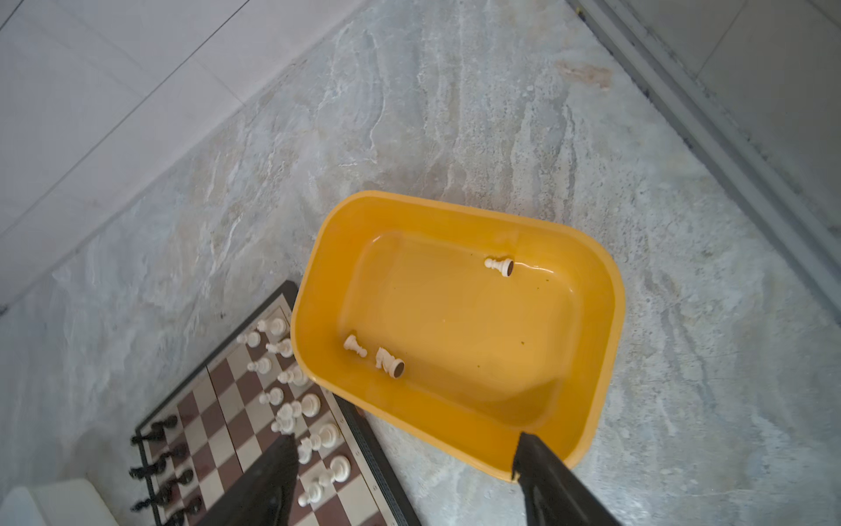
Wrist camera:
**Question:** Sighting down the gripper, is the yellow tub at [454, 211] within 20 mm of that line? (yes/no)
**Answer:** No.

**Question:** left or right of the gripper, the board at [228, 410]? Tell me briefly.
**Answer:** Left for the board at [228, 410].

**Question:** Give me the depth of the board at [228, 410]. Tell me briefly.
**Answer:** 343 mm from the camera.

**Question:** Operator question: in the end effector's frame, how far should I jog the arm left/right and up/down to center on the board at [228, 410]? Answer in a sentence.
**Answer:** You'd move 202 mm to the left and 189 mm down.

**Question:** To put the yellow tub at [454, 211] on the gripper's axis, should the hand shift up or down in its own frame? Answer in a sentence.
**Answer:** Move the gripper up.

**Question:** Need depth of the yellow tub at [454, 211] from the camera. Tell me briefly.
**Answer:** 239 mm from the camera.

